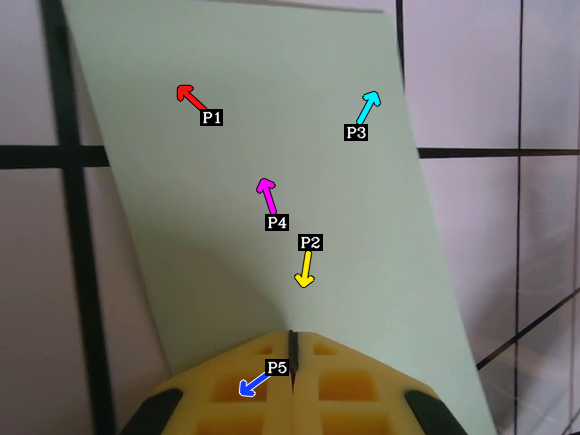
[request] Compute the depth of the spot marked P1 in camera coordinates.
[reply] From the lens, the spot marked P1 is about 7.6 cm away.
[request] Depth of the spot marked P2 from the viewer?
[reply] Relative to the camera, the spot marked P2 sits at a depth of 9.8 cm.
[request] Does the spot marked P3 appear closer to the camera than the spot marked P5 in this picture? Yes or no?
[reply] No
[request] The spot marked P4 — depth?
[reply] Looking through the camera, the spot marked P4 is about 8.9 cm away.
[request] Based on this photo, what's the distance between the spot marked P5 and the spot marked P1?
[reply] The spot marked P5 and the spot marked P1 sit about 6.5 cm from each other.
